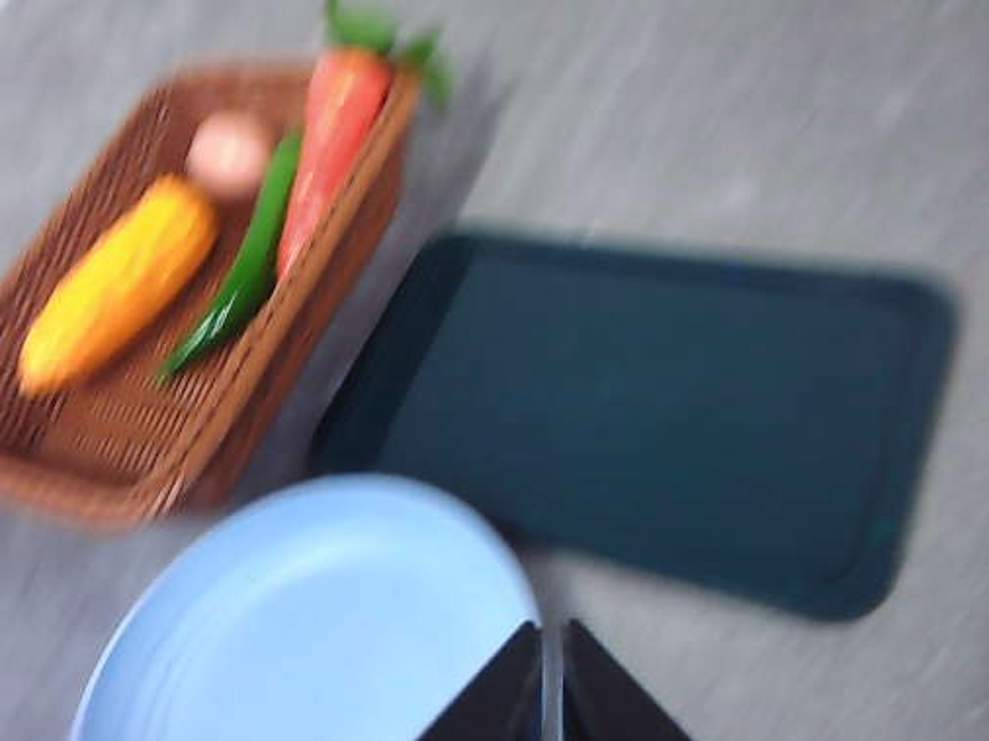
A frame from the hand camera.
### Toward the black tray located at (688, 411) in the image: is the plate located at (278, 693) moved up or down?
up

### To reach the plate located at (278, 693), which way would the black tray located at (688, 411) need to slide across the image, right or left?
left

